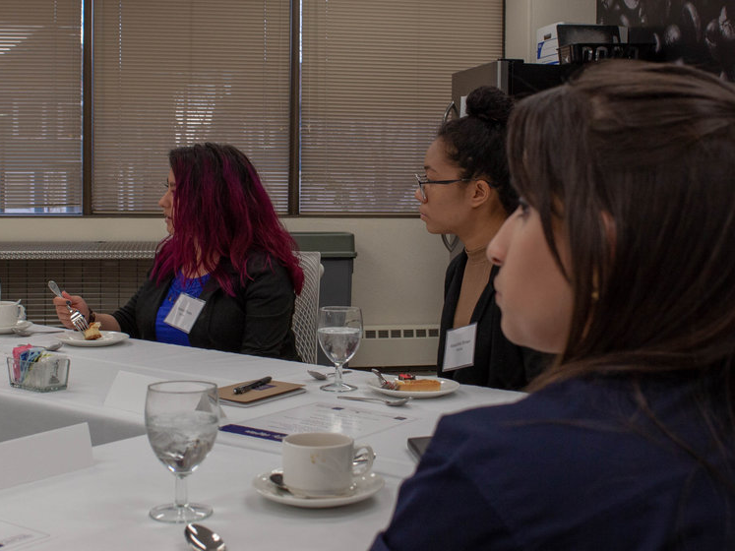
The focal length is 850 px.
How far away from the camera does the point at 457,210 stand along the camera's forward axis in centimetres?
205

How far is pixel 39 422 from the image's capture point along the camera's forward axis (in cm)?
150

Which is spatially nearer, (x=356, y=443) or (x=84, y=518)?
(x=84, y=518)

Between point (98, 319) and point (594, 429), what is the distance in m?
2.10

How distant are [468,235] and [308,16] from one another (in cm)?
320

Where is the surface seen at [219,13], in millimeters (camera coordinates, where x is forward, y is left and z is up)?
(4779, 838, 1487)

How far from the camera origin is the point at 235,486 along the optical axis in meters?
1.03

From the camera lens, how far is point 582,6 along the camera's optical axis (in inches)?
193

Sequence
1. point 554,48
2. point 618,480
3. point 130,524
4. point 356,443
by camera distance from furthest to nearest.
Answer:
point 554,48
point 356,443
point 130,524
point 618,480

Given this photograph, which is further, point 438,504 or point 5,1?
point 5,1

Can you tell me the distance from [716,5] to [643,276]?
3.70 meters

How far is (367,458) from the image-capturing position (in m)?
1.04

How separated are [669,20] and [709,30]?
0.36 metres

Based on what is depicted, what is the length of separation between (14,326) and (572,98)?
6.62 ft

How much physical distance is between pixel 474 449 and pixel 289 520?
0.39 metres

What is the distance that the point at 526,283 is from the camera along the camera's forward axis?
0.68 metres

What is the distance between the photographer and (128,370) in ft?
5.97

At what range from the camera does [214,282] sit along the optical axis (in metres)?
2.40

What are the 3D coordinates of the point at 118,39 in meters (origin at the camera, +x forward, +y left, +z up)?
(4.70, 1.40, 1.32)

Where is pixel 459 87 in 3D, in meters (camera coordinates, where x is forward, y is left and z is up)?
(4.46, -0.48, 0.99)

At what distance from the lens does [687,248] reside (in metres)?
0.59

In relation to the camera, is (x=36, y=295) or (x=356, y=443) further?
(x=36, y=295)

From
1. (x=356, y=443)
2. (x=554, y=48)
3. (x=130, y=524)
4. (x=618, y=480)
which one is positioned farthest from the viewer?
(x=554, y=48)
